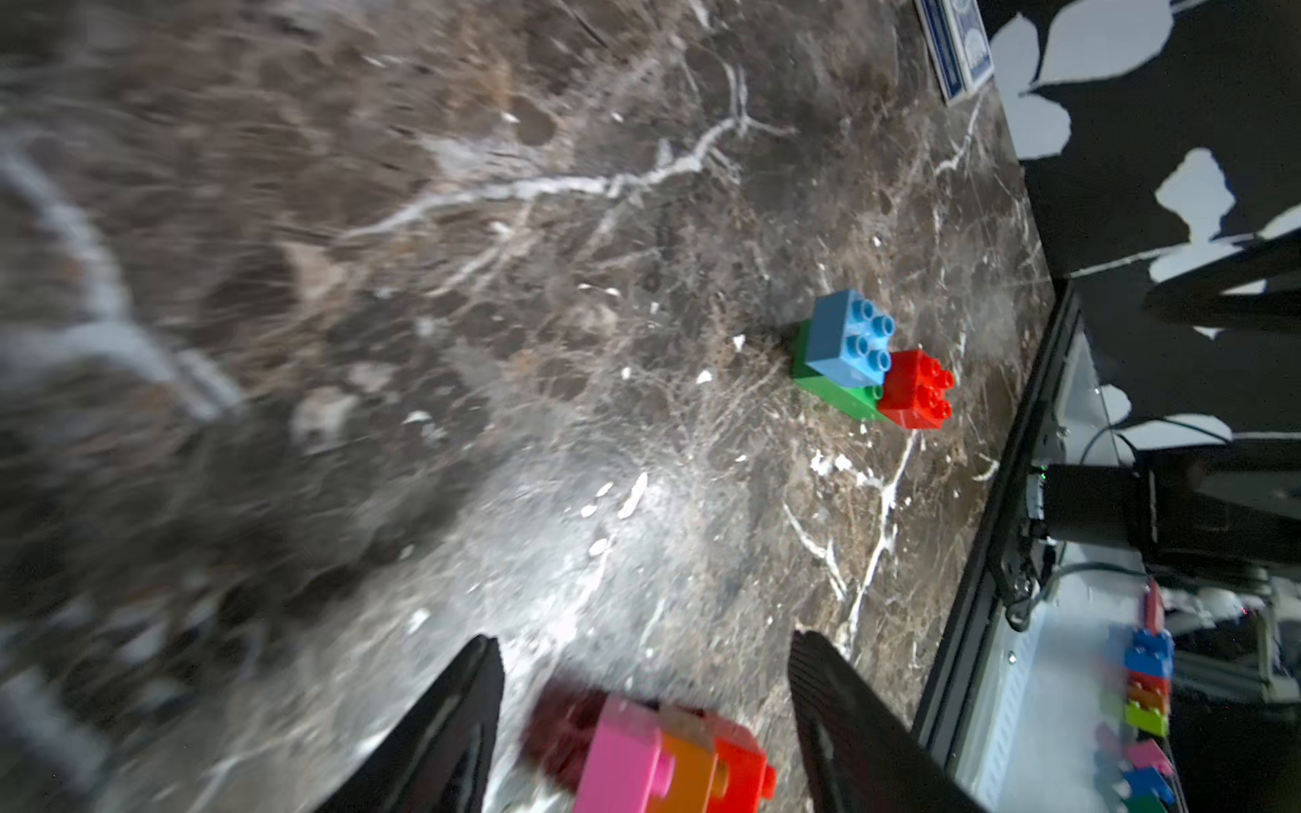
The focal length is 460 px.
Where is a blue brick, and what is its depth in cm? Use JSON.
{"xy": [851, 331], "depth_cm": 20.1}
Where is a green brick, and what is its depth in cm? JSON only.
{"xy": [856, 402], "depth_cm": 24.0}
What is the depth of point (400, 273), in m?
0.134
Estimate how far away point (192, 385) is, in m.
0.107
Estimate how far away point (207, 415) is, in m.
0.108
